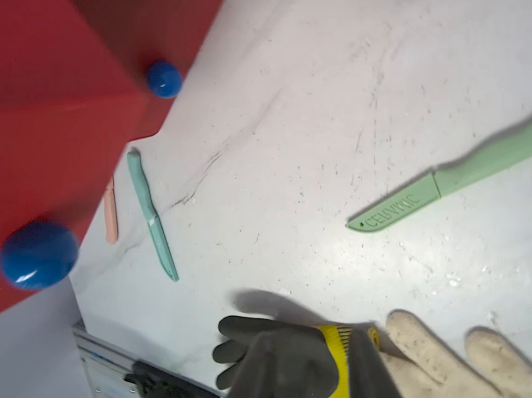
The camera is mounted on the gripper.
**Question:** Treating the picture as a map oriented with south at the top, which is further south: the teal knife near (134, 161) or the blue ball knob near (39, 253)?
**Answer:** the teal knife

**Question:** To pass between the teal knife near (134, 161) and the mint green knife near (514, 147) without going around either, which side of the mint green knife near (514, 147) should the fingers skim past, right or left?
**Answer:** left

**Question:** Rotate the picture 270 degrees clockwise. Does the blue ball knob near (39, 253) end up below or above the mint green knife near (514, 147)?
**Answer:** below

